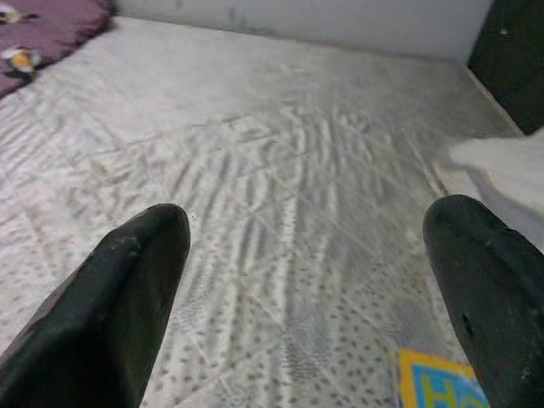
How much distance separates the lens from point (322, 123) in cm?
86.4

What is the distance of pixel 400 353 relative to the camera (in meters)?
0.454

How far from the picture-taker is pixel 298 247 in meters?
0.567

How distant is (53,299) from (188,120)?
790mm

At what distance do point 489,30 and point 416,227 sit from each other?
2.843 ft

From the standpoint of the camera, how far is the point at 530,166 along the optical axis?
54.9 cm

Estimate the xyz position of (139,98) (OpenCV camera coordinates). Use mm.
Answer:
(-305, -244, 872)

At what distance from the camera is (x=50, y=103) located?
822 millimetres

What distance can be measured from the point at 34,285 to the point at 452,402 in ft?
1.708

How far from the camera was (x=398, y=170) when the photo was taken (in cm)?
74.9

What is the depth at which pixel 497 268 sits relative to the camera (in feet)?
0.227

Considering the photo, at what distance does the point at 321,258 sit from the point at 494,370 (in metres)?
0.488

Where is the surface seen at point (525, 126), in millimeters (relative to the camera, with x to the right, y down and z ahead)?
(631, -192, 907)

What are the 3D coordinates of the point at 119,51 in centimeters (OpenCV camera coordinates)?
(-43.1, -43.3, 106.9)

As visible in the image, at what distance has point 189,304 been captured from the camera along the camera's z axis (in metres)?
0.478

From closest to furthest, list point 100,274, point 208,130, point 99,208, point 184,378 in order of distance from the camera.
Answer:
point 100,274 < point 184,378 < point 99,208 < point 208,130

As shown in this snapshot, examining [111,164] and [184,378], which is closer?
[184,378]

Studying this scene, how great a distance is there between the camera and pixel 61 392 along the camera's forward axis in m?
0.057

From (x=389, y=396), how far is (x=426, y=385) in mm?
50

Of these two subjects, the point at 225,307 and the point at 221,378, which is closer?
the point at 221,378

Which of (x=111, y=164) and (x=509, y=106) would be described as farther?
(x=509, y=106)

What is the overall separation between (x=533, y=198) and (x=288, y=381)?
403 mm

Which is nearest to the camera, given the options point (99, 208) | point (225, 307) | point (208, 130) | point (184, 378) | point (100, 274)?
point (100, 274)
